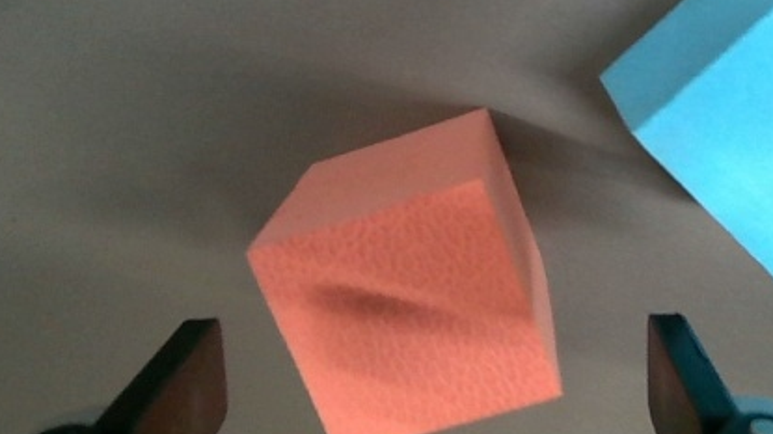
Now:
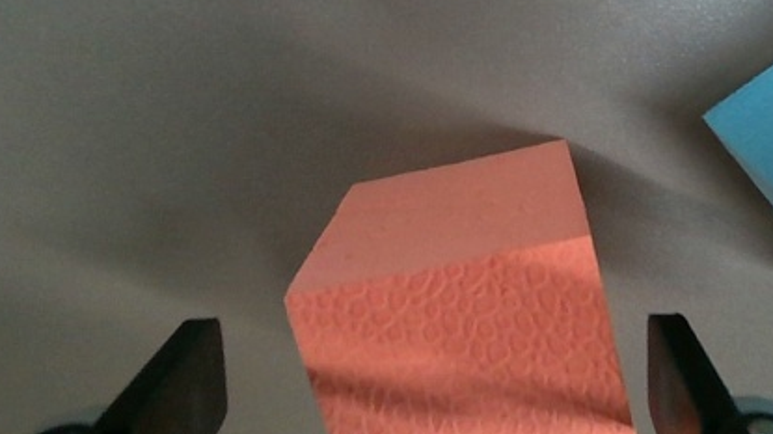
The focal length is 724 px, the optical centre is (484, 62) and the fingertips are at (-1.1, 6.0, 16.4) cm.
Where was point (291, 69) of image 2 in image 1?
[253, 69]
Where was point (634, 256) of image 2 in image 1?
[557, 201]
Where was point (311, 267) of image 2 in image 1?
[270, 228]
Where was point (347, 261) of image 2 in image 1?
[297, 220]
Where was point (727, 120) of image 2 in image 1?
[614, 77]
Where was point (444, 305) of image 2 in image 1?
[373, 245]
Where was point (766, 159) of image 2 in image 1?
[631, 104]
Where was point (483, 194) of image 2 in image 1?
[411, 158]
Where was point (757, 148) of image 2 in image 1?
[628, 96]
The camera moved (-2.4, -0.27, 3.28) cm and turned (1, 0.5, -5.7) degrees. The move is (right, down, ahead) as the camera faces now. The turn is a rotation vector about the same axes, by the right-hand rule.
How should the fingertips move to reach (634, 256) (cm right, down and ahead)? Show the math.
Match in image 1: (557, 201)
Lens distortion: small
Without the rotation = (557, 201) rotated by (-1, -0.5, 5.7) degrees = (536, 220)
Parallax in x = 536 - 634 = -98 px
Pixels from centre = 536 - 484 = 52 px
Depth = (focal length * move right - pixels from centre * move ahead) / parallax = (724 * (-2.4) - 52 * 3.28) / (-98) = (-1737.6 - 170.56) / (-98) = -1908.16 / (-98) = 19.5 cm
Right of the camera = (x - centre x) * depth / focal length = (634 - 484) * 19.5 / 724 = 4.0 cm
Down from the camera = (y - centre y) * depth / focal length = (256 - 62) * 19.5 / 724 = 5.2 cm
From the fingertips = (right, down, depth) - fingertips = (4.0, 5.2, 19.5) - (-1.1, 6.0, 16.4) = (5.1, -0.8, 3.1) cm
Between the fingers? no
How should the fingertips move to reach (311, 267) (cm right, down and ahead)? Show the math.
Match in image 1: (270, 228)
Lens distortion: small
Without the rotation = (270, 228) rotated by (-1, -0.5, 5.7) degrees = (246, 219)
Parallax in x = 246 - 311 = -65 px
Pixels from centre = 246 - 484 = -238 px
Depth = (focal length * move right - pixels from centre * move ahead) / parallax = (724 * (-2.4) - (-238) * 3.28) / (-65) = (-1737.6 - (-780.64)) / (-65) = -956.96 / (-65) = 14.7 cm
Right of the camera = (x - centre x) * depth / focal length = (311 - 484) * 14.7 / 724 = -3.5 cm
Down from the camera = (y - centre y) * depth / focal length = (267 - 62) * 14.7 / 724 = 4.2 cm
From the fingertips = (right, down, depth) - fingertips = (-3.5, 4.2, 14.7) - (-1.1, 6.0, 16.4) = (-2.4, -1.8, -1.7) cm
Between the fingers? no
